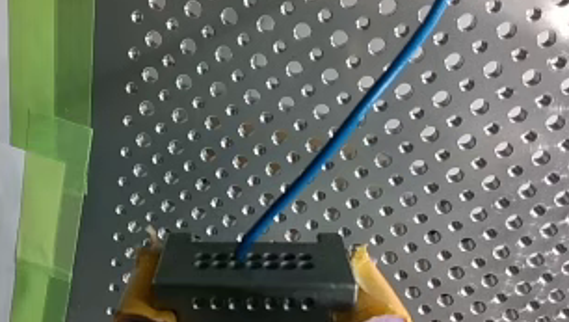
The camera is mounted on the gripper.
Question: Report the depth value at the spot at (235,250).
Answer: 4.9 inches

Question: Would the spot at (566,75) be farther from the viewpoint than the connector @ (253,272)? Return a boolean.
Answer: True

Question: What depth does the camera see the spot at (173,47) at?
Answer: 12.2 inches

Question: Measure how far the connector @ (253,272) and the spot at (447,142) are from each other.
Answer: 8.8 inches

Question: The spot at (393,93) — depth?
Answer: 12.2 inches

